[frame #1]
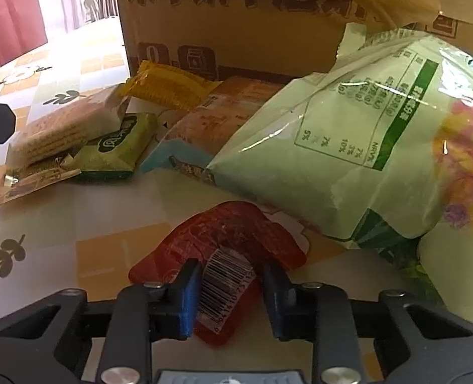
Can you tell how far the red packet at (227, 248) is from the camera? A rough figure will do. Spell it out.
Fourteen centimetres.
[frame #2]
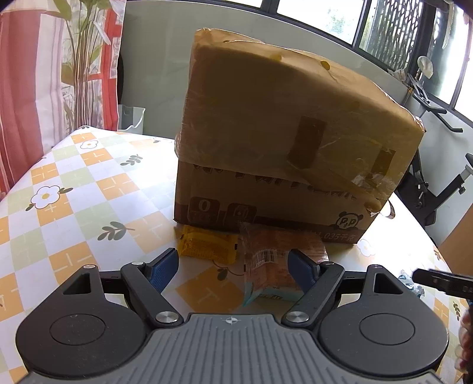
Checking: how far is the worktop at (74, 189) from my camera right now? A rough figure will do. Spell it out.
Twenty-eight centimetres.
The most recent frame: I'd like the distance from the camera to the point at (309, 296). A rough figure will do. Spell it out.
Seven centimetres.
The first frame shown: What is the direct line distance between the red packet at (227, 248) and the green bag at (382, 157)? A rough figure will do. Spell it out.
Seven centimetres.
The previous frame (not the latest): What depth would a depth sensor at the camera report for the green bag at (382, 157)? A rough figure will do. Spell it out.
Twelve centimetres.
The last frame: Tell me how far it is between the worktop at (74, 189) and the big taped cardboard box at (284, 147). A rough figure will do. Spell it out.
Thirty centimetres.
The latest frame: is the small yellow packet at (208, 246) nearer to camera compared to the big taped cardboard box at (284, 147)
No.
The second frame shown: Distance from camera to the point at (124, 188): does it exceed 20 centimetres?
Yes.
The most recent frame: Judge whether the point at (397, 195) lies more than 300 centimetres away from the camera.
No.
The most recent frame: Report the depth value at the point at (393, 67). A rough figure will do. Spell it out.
One hundred twenty-eight centimetres.
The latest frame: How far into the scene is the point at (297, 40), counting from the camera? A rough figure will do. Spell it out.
One hundred eight centimetres.
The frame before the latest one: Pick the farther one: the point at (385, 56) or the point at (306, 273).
The point at (306, 273).
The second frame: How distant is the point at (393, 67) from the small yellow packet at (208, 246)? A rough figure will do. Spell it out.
Two hundred fifteen centimetres.
